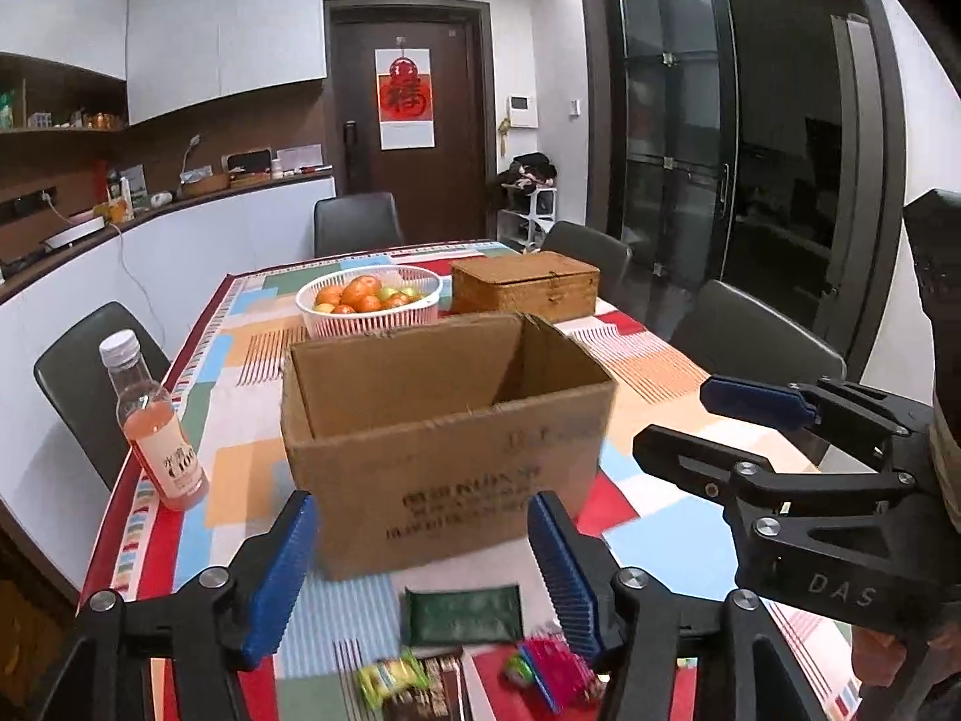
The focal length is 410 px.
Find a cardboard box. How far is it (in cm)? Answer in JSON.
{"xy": [448, 440], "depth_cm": 25.1}
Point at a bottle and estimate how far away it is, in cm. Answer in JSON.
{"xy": [158, 421], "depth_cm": 33.5}
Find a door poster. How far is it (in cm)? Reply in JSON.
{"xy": [405, 96], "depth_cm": 200.3}
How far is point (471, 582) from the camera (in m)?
0.311
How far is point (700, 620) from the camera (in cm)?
6.3
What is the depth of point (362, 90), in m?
1.920
